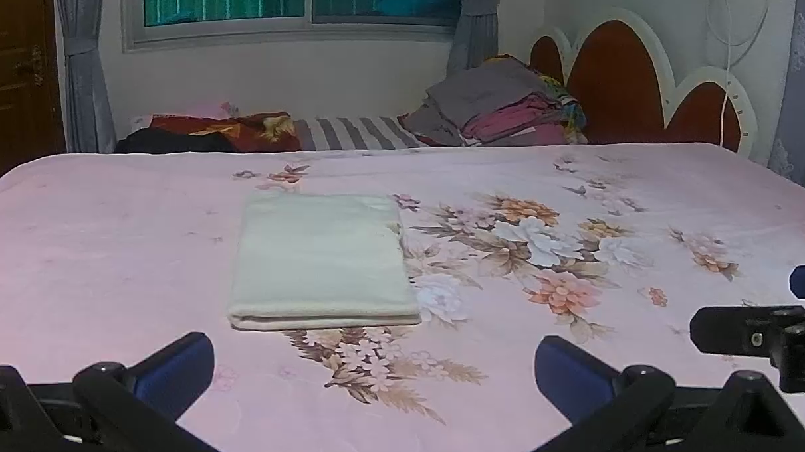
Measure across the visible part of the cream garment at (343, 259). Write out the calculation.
Real size ≈ 17.7 cm
Opposite edges: (234, 263), (403, 258)
Size in pixels = √((403 − 234)² + (263 − 258)²) = 169 px
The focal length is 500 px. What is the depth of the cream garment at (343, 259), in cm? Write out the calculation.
Depth = focal length × real size ÷ size in pixels = 500 × 17.7 ÷ 169 = 52.4 cm
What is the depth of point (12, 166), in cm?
193.2
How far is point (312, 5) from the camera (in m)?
2.13
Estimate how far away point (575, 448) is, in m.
0.07
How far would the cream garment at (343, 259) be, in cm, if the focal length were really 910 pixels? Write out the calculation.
Depth = focal length × real size ÷ size in pixels = 910 × 17.7 ÷ 169 = 95.3 cm
